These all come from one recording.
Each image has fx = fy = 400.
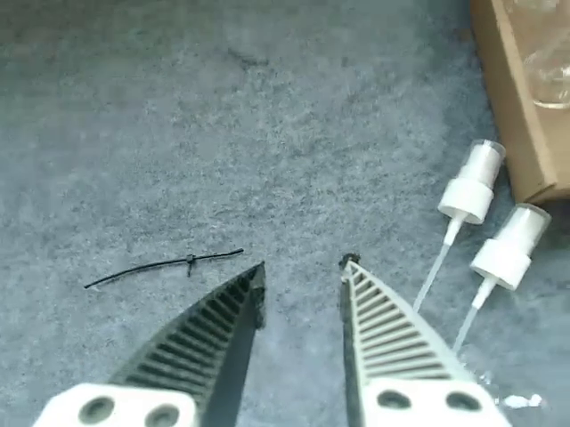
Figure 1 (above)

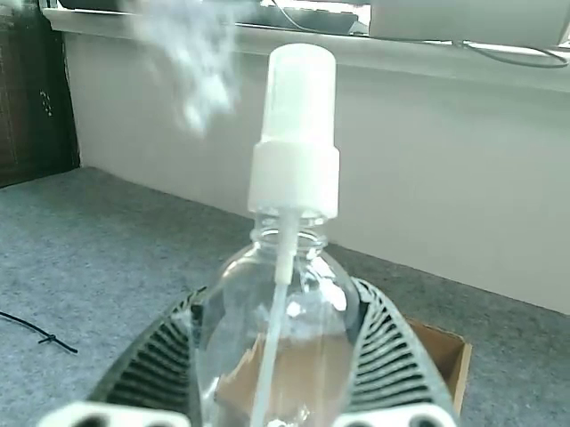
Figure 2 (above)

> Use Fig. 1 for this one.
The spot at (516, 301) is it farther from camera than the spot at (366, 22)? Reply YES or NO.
NO
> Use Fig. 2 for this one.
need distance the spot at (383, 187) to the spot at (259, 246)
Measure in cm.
around 41.0 cm
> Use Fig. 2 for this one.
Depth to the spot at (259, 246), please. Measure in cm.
around 11.2 cm
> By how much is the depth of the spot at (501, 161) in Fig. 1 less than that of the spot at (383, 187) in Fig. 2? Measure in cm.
29.8 cm
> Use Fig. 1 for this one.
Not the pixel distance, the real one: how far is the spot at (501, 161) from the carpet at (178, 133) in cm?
around 19.5 cm
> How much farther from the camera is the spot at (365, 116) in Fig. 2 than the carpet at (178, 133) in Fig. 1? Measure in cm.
20.9 cm
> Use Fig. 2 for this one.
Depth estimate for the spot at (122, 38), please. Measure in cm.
around 58.1 cm
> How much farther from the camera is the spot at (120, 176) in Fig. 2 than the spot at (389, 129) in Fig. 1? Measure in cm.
49.0 cm
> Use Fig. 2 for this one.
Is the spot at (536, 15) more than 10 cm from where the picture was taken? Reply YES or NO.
YES
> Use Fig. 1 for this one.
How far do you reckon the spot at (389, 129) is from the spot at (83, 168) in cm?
around 21.1 cm
